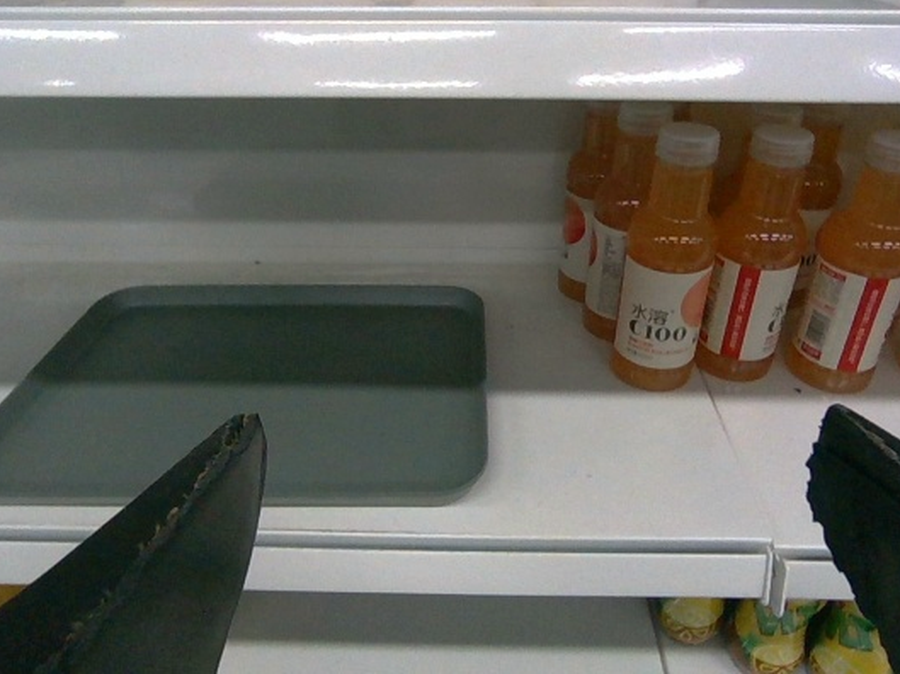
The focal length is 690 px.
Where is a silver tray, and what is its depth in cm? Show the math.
Location: (254, 387)
Endpoints: (9, 395), (485, 395)
Apparent size = 485 - 9 = 476 px
True size: about 35.4 cm
Depth = focal length * true size / apparent size = 690 * 35.4 / 476 = 51.3 cm
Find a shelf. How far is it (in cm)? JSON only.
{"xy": [626, 453], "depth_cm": 46.5}
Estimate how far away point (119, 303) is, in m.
0.623
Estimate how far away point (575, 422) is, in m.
0.491
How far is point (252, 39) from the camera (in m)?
0.248
